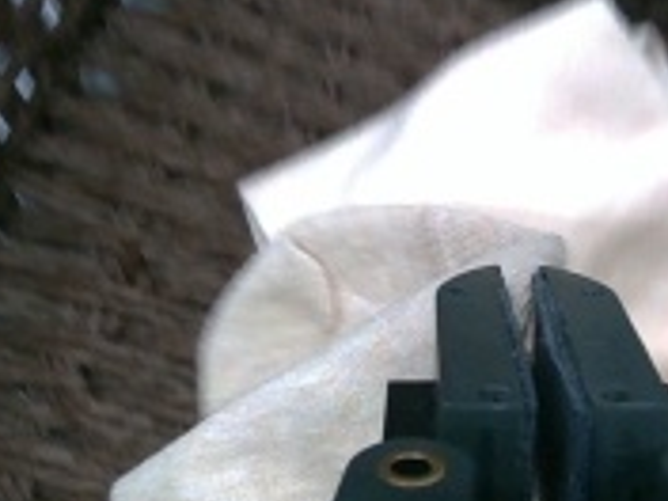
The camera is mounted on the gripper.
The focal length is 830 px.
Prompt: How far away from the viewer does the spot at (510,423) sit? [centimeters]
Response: 7.6 centimetres

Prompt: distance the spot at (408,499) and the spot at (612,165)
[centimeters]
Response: 9.9 centimetres

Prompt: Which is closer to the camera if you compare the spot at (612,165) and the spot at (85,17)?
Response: the spot at (612,165)

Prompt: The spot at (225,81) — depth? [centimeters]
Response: 19.3 centimetres

